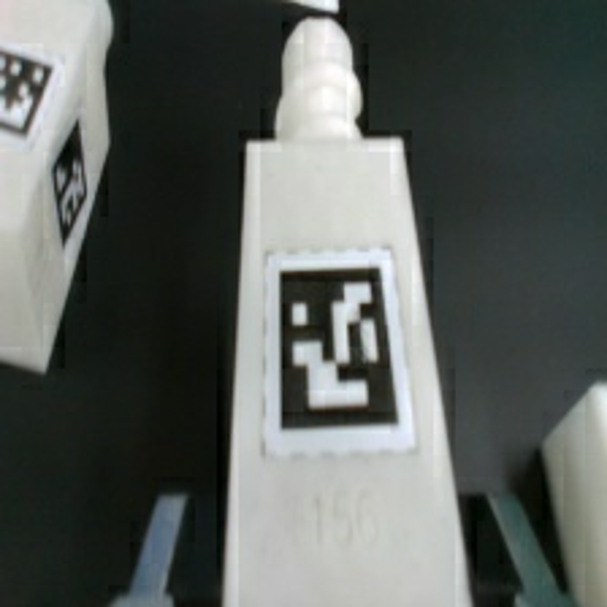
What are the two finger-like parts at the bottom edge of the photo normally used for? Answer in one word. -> Gripping
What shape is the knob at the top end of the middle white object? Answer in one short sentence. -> It is a rounded, ridged stub with a domed tip.
Tell me how far into the scene the black table at (191,82) sits, measured from the camera. (Unit: cm) Round it. -> 20
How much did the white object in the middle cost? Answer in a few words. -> Can't tell from the photo.
